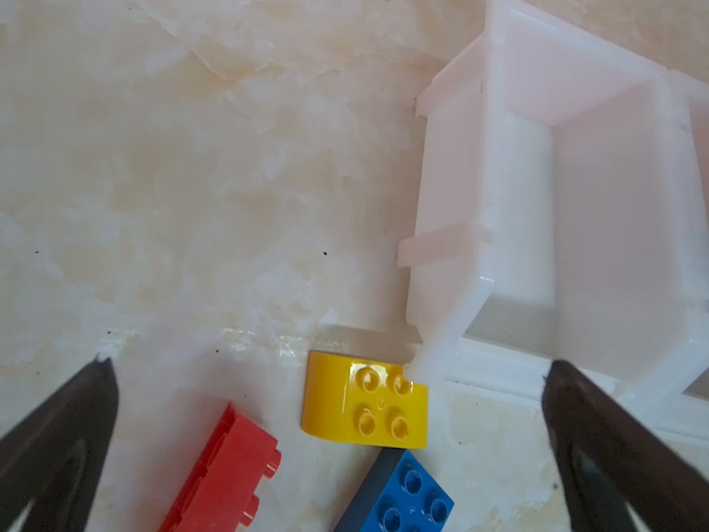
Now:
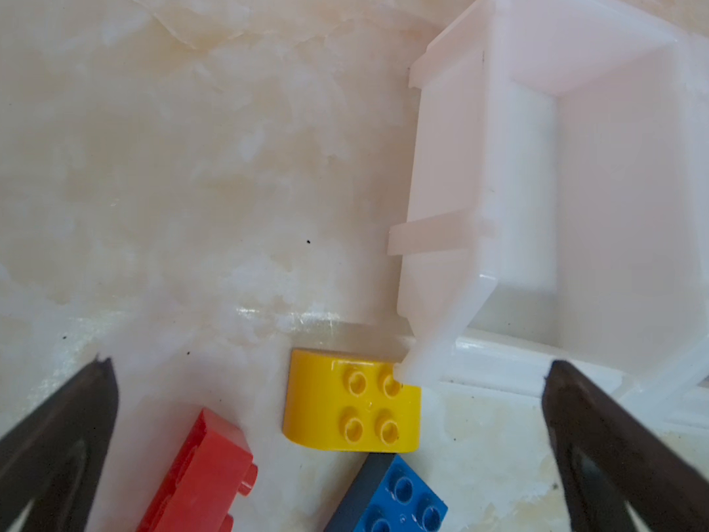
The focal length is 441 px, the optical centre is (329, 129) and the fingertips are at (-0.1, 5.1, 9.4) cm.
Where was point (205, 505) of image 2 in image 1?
[234, 486]
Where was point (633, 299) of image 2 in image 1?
[623, 310]
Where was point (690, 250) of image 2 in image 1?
[672, 263]
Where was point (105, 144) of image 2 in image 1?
[147, 161]
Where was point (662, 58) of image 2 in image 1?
[644, 91]
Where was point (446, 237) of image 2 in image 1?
[449, 246]
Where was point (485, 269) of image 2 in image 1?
[484, 272]
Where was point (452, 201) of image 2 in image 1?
[453, 215]
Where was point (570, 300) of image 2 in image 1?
[567, 313]
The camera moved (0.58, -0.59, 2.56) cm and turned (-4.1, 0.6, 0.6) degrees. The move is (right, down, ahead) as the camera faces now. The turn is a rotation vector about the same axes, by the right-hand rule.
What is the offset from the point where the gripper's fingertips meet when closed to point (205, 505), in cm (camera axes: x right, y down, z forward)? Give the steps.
Match in image 1: (234, 486)
Lens distortion: small
Without the rotation = (234, 486) rotated by (4.1, -0.6, -0.6) degrees = (238, 438)
Parallax in y = 438 - 505 = -67 px
Pixels from centre = 438 - 129 = 309 px
Depth = (focal length * move down - pixels from centre * move ahead) / parallax = (441 * (-0.59) - 309 * 2.56) / (-67) = (-260.19 - 791.04) / (-67) = -1051.23 / (-67) = 15.7 cm
Right of the camera: about -4.4 cm
Down from the camera: about 12.5 cm
From the fingertips = (right, down, depth) - fingertips = (-4.4, 12.5, 15.7) - (-0.1, 5.1, 9.4) = (-4.3, 7.4, 6.3) cm
Would closing now pinch that exact spot? no
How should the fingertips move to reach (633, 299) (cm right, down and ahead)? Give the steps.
Match in image 1: (623, 310)
Lens distortion: small
Without the rotation = (623, 310) rotated by (4.1, -0.6, -0.6) degrees = (611, 270)
Parallax in y = 270 - 299 = -29 px
Pixels from centre = 270 - 129 = 141 px
Depth = (focal length * move down - pixels from centre * move ahead) / parallax = (441 * (-0.59) - 141 * 2.56) / (-29) = (-260.19 - 360.96) / (-29) = -621.15 / (-29) = 21.4 cm
Right of the camera: about 14.8 cm
Down from the camera: about 7.7 cm
From the fingertips = (right, down, depth) - fingertips = (14.8, 7.7, 21.4) - (-0.1, 5.1, 9.4) = (14.9, 2.6, 12.0) cm
Would closing now pinch that exact spot? no
